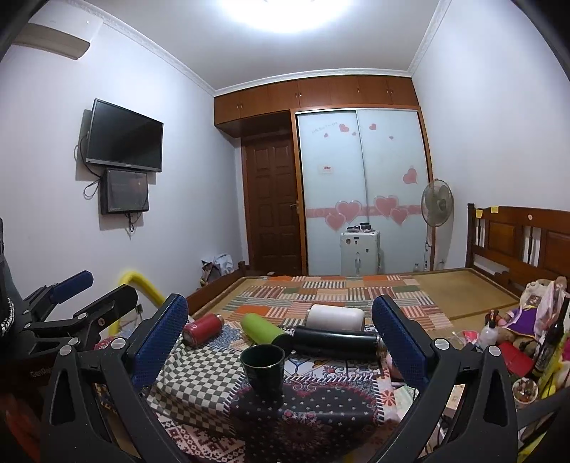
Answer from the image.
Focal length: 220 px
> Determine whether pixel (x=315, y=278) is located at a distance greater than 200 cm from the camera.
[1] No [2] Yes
[1] No
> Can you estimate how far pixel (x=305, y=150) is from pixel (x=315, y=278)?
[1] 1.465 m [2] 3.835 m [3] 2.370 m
[1] 1.465 m
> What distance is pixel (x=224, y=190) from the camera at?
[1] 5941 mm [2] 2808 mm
[2] 2808 mm
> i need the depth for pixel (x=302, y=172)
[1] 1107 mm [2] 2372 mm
[2] 2372 mm
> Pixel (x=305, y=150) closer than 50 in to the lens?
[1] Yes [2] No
[2] No
